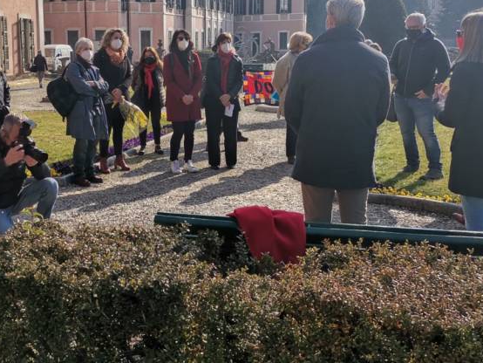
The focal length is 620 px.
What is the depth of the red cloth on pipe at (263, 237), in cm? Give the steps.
Endpoints: (229, 216), (306, 229)
Real size ≈ 39.7 cm
Apparent size = sqrt((306 - 229)^2 + (229 - 216)^2) = 78 px
Depth = focal length * real size / apparent size = 620 * 39.7 / 78 = 315.6 cm
